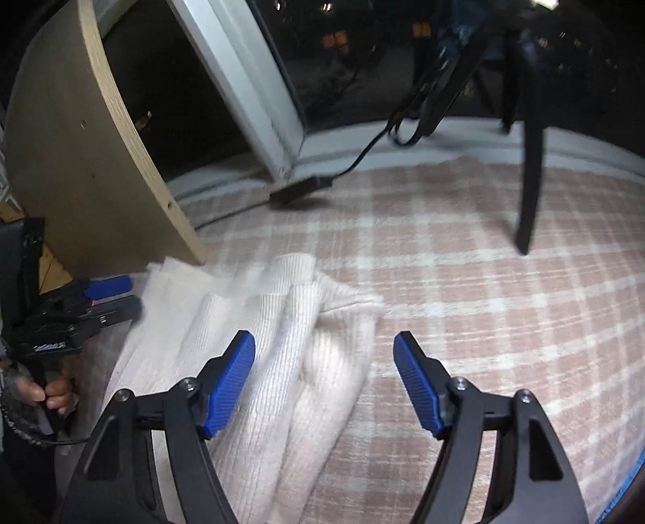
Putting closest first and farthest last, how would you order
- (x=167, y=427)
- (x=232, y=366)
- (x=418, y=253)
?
1. (x=167, y=427)
2. (x=232, y=366)
3. (x=418, y=253)

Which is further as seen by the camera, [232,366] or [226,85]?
[226,85]

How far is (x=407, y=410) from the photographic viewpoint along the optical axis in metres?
0.112

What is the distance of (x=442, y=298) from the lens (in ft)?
0.453

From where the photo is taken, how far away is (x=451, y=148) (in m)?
0.203

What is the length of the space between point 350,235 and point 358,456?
0.149 m

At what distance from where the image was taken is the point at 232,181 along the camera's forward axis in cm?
27.8

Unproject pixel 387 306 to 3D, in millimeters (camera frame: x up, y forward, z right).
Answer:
(-22, 147, 39)

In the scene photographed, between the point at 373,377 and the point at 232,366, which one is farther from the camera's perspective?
the point at 373,377

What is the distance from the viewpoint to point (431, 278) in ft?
0.482

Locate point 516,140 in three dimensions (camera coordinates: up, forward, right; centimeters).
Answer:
(14.6, 18.6, 21.6)

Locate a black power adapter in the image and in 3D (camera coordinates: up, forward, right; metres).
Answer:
[300,190], at (0.068, 0.203, -0.018)

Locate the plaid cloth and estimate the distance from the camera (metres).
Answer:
(484, 302), 0.127 metres

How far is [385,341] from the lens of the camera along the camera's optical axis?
13.7 centimetres

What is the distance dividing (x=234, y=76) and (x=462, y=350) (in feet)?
0.879

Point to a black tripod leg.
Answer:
(530, 181)

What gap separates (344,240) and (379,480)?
0.528ft

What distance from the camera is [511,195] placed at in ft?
0.510

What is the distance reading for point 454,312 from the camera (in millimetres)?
131

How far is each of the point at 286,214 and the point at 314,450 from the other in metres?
0.186
